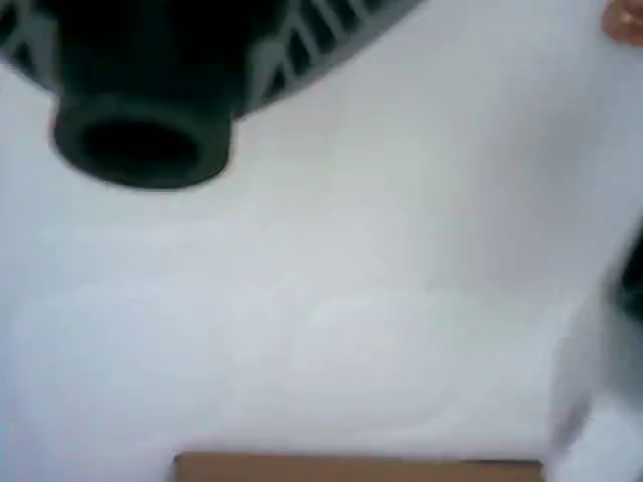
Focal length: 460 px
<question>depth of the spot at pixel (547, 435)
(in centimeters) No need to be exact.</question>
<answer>17</answer>
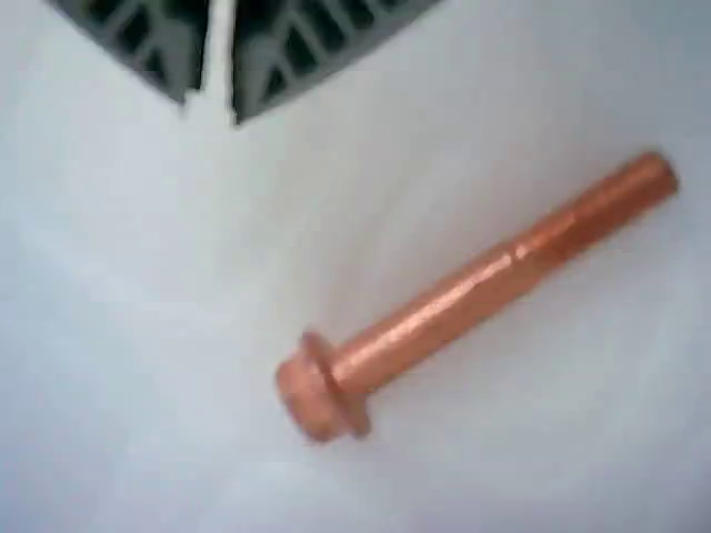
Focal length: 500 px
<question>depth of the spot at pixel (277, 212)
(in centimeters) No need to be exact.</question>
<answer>22</answer>
